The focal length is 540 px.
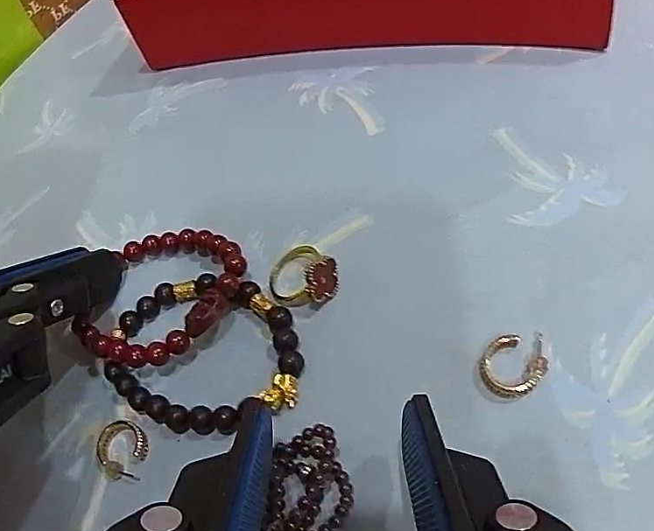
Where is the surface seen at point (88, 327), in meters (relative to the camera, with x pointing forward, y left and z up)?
(0.171, 0.081, -0.021)

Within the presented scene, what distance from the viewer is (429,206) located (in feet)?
0.59

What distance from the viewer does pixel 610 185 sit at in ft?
0.56

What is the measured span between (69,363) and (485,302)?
144 millimetres

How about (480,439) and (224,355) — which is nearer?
(480,439)

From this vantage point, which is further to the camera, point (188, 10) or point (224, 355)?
point (188, 10)

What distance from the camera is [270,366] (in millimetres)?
162

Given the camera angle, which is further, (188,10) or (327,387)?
(188,10)

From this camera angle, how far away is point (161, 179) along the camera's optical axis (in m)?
0.22

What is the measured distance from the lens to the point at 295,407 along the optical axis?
152 millimetres

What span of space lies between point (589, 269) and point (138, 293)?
0.506 feet

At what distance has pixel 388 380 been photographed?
0.15m

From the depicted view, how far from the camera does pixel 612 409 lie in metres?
0.13

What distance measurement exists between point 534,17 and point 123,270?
0.659ft

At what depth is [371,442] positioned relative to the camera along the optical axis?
141 mm

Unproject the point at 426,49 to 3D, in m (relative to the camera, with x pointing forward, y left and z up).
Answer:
(0.234, -0.045, 0.100)

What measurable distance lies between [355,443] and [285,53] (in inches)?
7.62
